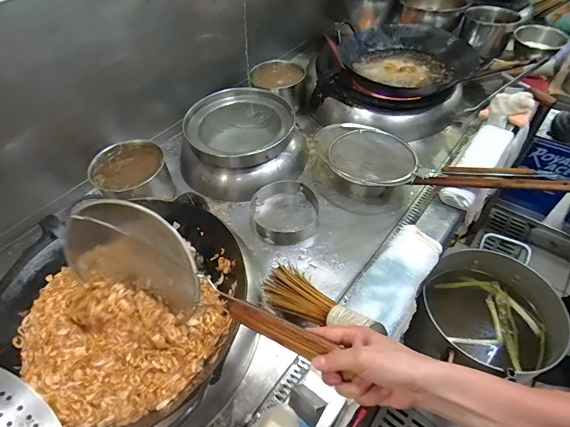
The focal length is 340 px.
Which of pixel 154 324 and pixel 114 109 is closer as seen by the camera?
pixel 154 324

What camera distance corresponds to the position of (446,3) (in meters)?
1.325

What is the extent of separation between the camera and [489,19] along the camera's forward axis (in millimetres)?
1280

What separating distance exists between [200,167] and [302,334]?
26.55 inches

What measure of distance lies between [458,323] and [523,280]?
20.7cm

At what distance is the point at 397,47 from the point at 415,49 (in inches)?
2.51

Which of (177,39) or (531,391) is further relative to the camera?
(177,39)

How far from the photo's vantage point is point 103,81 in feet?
3.458

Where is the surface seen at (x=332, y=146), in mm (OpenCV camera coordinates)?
(139, -197, 988)

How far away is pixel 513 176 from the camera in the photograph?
0.782m

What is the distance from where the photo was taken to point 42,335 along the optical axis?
58.4cm

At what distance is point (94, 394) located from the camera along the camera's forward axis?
513 mm

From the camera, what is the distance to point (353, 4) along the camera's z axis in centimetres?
141.6

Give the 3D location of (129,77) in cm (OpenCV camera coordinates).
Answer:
(-53.5, -47.0, 115.8)

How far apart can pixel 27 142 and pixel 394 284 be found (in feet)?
3.563

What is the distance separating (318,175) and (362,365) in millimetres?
708

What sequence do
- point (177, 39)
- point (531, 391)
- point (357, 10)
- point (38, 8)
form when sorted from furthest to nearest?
point (357, 10) → point (177, 39) → point (38, 8) → point (531, 391)

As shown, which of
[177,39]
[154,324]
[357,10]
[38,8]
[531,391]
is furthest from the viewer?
[357,10]

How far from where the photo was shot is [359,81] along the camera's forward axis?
1.076m

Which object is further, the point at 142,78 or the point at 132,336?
the point at 142,78

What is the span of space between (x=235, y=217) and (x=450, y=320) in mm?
683

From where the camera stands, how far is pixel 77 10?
979 millimetres

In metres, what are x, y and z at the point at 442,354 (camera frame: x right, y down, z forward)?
(0.355, 0.319, 0.758)
